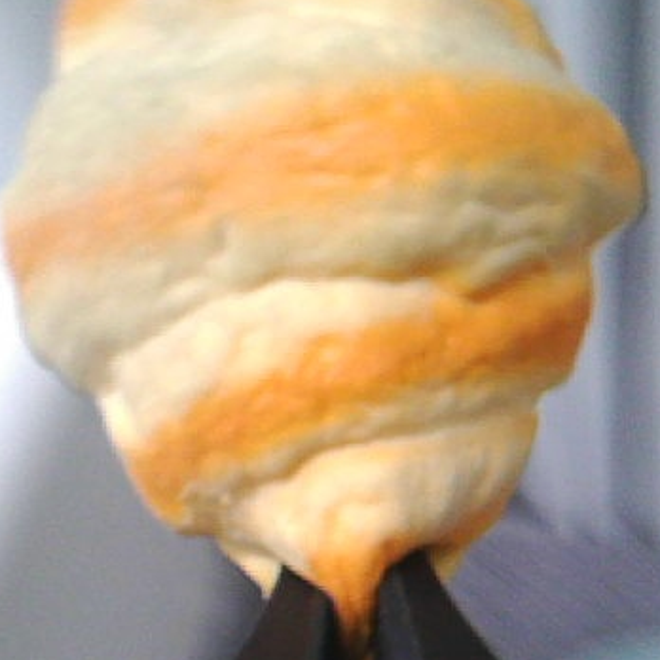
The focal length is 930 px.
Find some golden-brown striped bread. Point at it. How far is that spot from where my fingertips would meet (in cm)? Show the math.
Where the fingertips would meet: pixel (362, 615), depth ≈ 11.7 cm
Golden-brown striped bread: pixel (313, 198), depth ≈ 9.5 cm
Forward = object depth − fingertip depth = 9.5 − 11.7 = -2.2 cm
Right of the fingertips ≈ -0.5 cm
Down from the fingertips ≈ -4.9 cm
Straight-line distance = √(forward² + right² + down²) = √((-2.2)² + (-0.5)² + (-4.9)²) = 5.4 cm
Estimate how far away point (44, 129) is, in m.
0.109
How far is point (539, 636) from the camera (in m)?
0.405
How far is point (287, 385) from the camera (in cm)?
9.5
